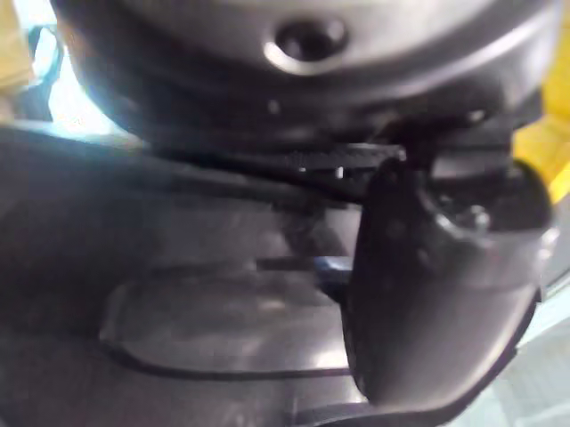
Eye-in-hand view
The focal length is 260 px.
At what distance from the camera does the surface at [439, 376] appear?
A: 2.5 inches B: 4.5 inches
A
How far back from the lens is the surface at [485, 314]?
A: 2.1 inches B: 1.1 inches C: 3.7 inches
A
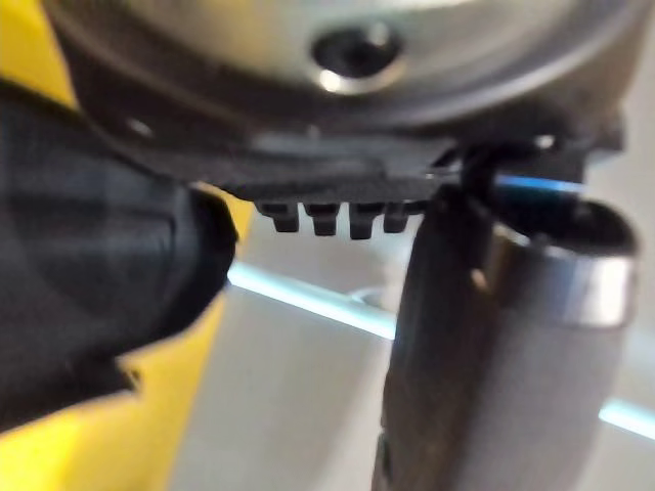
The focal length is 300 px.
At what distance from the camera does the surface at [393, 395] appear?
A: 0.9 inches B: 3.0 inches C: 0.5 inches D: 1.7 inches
B
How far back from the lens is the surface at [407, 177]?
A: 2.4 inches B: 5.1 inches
A
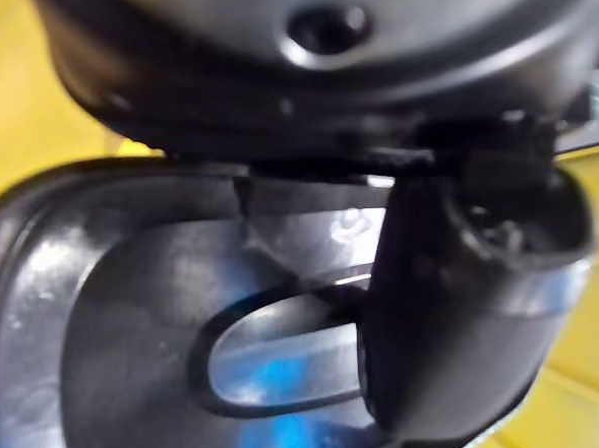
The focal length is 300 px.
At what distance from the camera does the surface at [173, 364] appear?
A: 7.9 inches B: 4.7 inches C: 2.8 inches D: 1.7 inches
C
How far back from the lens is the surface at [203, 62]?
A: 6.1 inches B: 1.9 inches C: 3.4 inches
B
